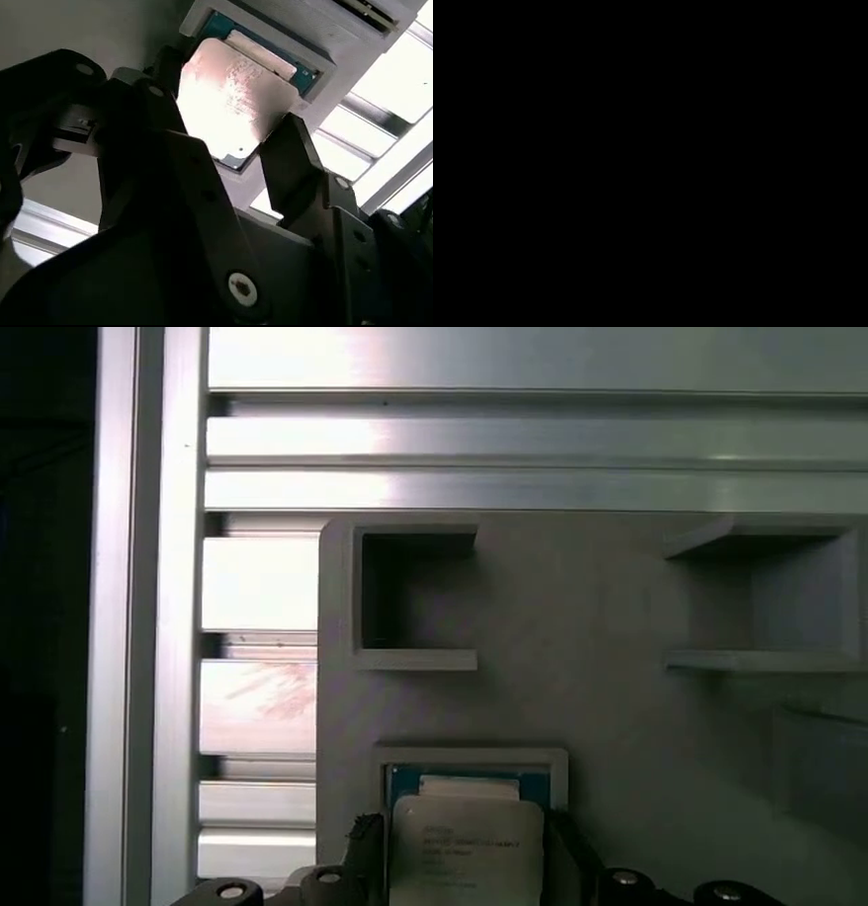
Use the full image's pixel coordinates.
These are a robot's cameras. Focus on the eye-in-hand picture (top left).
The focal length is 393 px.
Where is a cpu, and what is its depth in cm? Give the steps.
Position in the image: (233, 96)
Endpoints: (183, 67), (268, 133)
Span in pixels = √((268 - 183)² + (133 - 67)²) = 108 px
Physical span ≈ 4.2 cm
Depth = focal length × physical span / span in pixels = 393 × 4.2 / 108 = 15.3 cm
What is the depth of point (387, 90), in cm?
16.9
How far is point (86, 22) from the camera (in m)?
0.15
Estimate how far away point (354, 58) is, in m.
0.15
